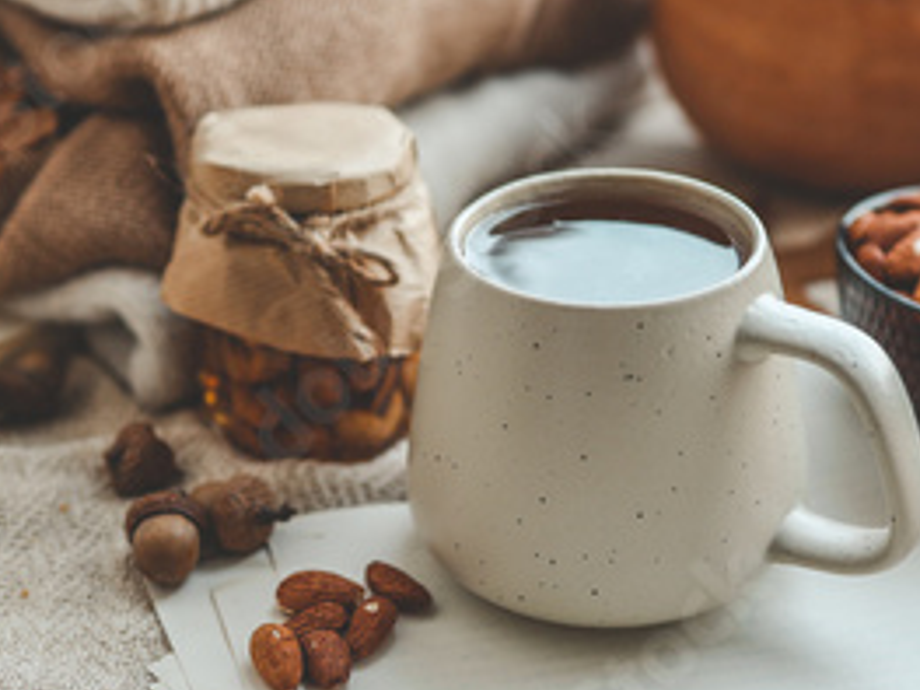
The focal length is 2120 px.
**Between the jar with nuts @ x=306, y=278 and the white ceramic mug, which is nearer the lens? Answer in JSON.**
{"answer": "white ceramic mug"}

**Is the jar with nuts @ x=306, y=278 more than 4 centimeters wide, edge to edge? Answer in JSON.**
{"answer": true}

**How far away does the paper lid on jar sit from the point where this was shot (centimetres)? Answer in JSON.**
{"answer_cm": 58.5}

